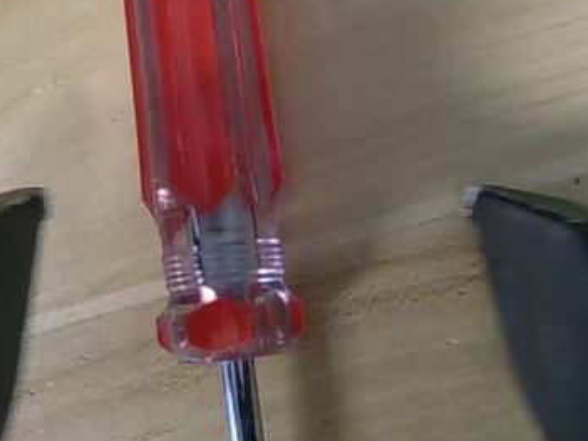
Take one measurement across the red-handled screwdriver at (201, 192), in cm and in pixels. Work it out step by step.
Actual size ≈ 2.3 cm
Edges: (142, 200), (280, 182)
Size in the image = √((280 − 142)² + (200 − 182)²) = 139 px
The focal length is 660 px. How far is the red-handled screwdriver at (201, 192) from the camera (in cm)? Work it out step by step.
Distance from the camera = focal length × actual size / size in the image = 660 × 2.3 / 139 = 10.9 cm
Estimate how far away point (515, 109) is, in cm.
11.7
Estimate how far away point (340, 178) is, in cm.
12.2
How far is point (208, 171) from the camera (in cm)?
10.5
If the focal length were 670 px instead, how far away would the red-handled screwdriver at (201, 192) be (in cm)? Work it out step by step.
Distance from the camera = focal length × actual size / size in the image = 670 × 2.3 / 139 = 11.1 cm
